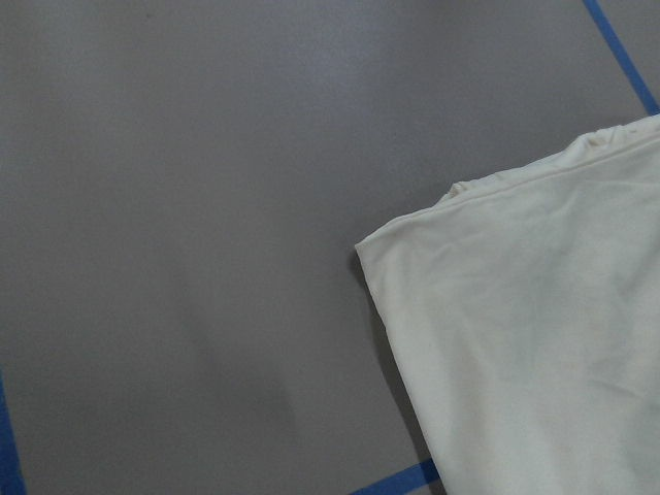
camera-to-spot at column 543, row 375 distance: 247 millimetres
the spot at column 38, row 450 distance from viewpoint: 213 millimetres
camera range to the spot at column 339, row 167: 266 millimetres
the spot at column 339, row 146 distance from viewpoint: 269 millimetres
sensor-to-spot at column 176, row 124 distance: 261 millimetres
